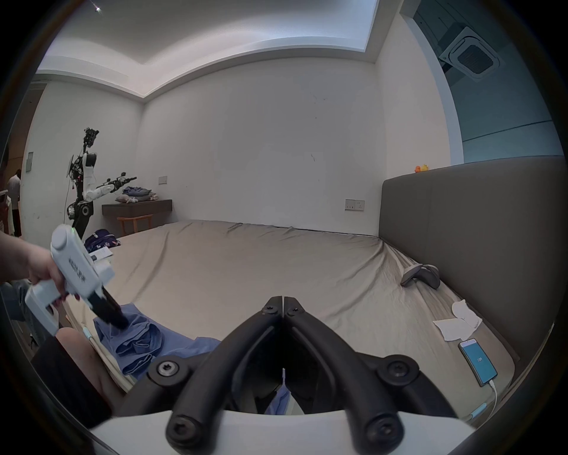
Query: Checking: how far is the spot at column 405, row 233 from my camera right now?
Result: 85.5 cm
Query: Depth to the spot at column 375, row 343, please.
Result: 28.1 cm
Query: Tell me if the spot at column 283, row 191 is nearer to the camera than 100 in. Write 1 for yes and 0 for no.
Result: 1
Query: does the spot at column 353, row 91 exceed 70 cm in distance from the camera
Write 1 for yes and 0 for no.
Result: 1
